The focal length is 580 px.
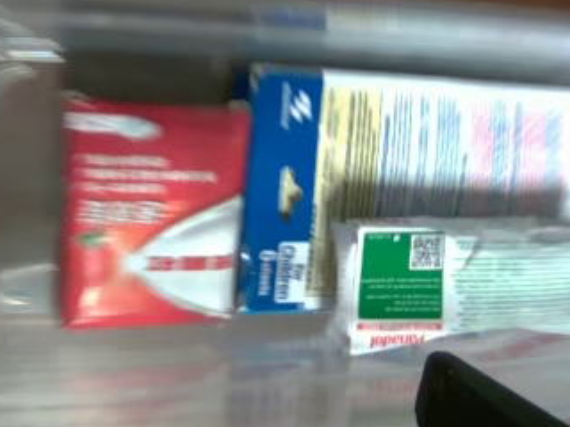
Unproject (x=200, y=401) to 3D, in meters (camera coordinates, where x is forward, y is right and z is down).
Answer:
(0.272, -0.040, 0.088)

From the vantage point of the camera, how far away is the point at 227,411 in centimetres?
27.8

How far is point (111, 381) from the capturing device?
253 millimetres

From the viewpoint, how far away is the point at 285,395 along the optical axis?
0.948 ft

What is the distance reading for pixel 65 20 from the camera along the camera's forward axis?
0.725 ft

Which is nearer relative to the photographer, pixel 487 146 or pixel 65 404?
pixel 65 404

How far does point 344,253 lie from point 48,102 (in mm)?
133

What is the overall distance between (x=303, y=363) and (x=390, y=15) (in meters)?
0.169

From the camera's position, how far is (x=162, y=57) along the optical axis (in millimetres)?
239

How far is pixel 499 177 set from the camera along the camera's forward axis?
0.277 metres

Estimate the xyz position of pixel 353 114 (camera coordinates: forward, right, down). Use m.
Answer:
(0.243, 0.027, -0.040)

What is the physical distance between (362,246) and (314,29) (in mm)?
99

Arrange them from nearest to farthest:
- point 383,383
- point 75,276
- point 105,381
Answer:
1. point 75,276
2. point 105,381
3. point 383,383

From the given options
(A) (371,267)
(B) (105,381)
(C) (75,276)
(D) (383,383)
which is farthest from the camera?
(D) (383,383)

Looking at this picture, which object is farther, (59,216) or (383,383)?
(383,383)

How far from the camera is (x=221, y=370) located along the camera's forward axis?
0.273m

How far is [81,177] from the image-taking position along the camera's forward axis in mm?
196

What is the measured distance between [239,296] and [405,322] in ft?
0.210

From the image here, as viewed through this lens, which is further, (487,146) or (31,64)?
(487,146)

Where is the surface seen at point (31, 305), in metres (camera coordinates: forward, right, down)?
(0.234, -0.108, 0.040)

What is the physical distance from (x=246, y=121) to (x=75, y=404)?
0.146m

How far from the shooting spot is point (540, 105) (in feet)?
0.922

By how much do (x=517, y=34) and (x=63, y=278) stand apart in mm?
236
